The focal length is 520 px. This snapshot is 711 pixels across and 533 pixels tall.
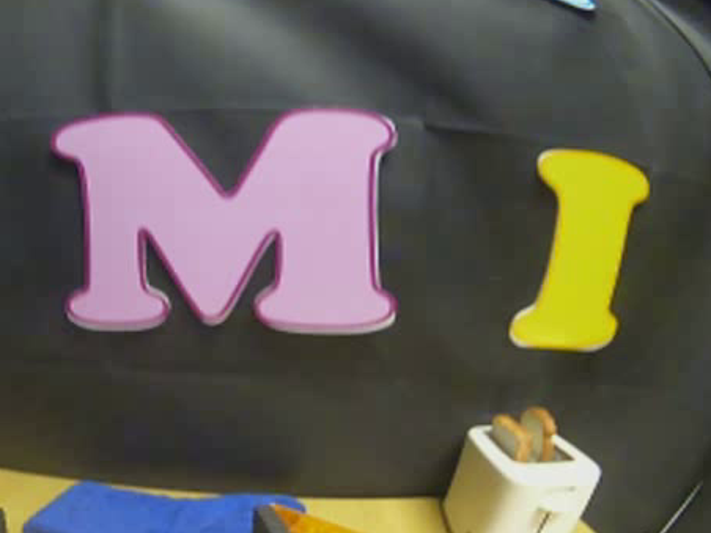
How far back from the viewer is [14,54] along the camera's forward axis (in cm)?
54.0

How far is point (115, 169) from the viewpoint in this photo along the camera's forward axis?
57.0 centimetres

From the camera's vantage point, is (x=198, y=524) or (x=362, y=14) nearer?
(x=198, y=524)

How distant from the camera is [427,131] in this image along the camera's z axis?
2.105 feet

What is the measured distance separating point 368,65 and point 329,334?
1.332ft

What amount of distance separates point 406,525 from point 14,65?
36.90 inches

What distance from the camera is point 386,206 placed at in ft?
2.066

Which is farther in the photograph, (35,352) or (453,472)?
(453,472)

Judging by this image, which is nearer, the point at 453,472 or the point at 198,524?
the point at 198,524

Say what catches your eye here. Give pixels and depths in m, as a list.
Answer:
- folded blue towel (156, 524): 0.536 m
- white toaster (516, 496): 0.490 m

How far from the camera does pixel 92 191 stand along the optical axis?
0.564 m

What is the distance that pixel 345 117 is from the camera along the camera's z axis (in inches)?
24.55

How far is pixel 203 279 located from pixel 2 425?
40.2 centimetres

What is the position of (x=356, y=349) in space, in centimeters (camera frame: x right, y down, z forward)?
(0.3, 11.8, 63.7)

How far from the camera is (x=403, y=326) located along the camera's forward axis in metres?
0.643

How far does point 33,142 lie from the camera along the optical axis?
54.5 cm

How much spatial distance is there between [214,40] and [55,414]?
25.34 inches

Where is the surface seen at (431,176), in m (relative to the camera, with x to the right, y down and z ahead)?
(0.106, -0.128, 0.640)
